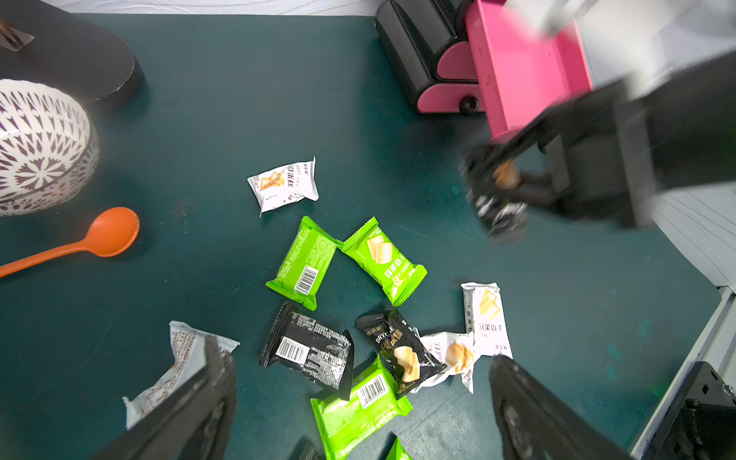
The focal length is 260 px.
the black packet @ (x=308, y=347) left/right of gripper: Left.
the orange spoon left-right relation to gripper: Left.
the orange spoon forward separation from fingertips along the gripper's pointing direction: 135 mm.
the white packet @ (x=285, y=184) depth: 283 mm.
jaw tip to the green packet @ (x=369, y=246) distance: 189 mm.
the black packet @ (x=308, y=347) approach depth from the fingertips: 90 mm.
